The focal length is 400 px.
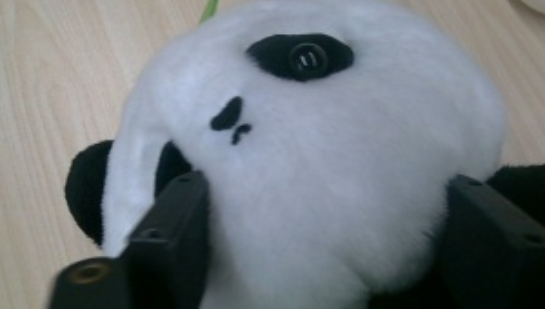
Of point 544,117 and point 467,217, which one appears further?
point 544,117

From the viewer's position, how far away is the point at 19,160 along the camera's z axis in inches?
7.71

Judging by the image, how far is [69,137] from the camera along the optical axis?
198mm

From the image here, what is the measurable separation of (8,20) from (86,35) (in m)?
0.04

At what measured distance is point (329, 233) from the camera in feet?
0.28

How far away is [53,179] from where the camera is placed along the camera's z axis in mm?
193

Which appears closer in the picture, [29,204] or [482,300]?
[482,300]

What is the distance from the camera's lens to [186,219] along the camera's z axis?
77 mm

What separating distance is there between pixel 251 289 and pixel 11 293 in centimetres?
15.4

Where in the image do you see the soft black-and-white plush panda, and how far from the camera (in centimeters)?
[309, 159], 8.9 centimeters

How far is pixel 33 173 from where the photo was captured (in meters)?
0.19

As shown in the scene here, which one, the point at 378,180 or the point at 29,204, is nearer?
the point at 378,180

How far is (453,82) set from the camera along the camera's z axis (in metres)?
0.11

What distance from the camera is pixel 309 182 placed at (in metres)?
0.09

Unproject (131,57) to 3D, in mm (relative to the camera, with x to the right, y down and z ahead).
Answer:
(-72, -50, 206)

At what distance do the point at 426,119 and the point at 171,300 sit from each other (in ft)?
0.23

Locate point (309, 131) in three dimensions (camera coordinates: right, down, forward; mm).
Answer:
(9, -5, 91)

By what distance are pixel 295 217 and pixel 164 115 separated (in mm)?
48
